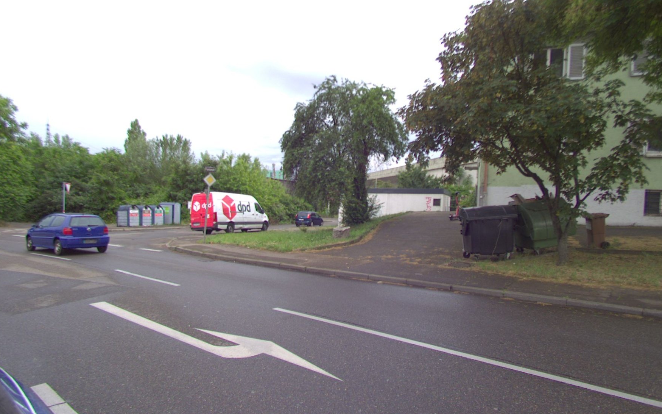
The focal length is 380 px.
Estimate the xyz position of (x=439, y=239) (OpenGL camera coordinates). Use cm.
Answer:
(388, -113, -1359)

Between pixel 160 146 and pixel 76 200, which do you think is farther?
pixel 160 146

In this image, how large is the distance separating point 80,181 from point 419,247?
3691 centimetres

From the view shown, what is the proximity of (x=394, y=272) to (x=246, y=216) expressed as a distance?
17.9 meters

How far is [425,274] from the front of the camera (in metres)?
8.90

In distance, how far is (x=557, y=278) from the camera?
8108 mm

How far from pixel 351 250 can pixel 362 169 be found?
6741mm

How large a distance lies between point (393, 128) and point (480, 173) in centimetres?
439

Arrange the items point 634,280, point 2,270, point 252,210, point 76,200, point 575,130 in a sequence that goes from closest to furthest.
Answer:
point 634,280 < point 575,130 < point 2,270 < point 252,210 < point 76,200

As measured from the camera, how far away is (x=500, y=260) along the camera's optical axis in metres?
10.3

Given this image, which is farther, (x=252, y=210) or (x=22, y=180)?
(x=22, y=180)

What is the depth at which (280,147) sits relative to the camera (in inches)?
718

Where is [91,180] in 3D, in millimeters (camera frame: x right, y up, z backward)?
(-24971, 2653, -38813)

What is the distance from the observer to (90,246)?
12333 millimetres

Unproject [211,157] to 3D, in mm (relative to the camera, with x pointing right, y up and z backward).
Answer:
(-12534, 5062, -39362)

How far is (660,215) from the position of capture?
14081 mm

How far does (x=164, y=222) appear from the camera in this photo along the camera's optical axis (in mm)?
31716

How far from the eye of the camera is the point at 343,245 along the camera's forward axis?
13.4m

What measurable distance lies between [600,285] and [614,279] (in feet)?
1.47

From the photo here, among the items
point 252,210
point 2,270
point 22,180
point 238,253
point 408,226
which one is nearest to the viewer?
point 2,270

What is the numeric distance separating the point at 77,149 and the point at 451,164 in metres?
44.6

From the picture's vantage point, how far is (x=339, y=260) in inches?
437

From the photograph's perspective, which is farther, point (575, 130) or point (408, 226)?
point (408, 226)
